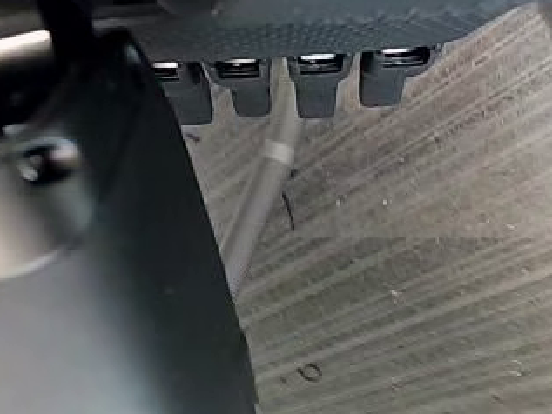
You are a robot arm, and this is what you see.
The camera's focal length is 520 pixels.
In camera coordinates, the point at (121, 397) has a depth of 65 millimeters.
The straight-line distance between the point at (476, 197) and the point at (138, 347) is 626 millimeters.
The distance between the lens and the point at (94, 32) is 64 millimeters.
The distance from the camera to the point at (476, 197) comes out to 634 millimeters.
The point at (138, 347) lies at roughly 65 millimeters from the camera.
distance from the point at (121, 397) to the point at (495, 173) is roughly 617 millimeters
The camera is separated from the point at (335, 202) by 695 millimeters.
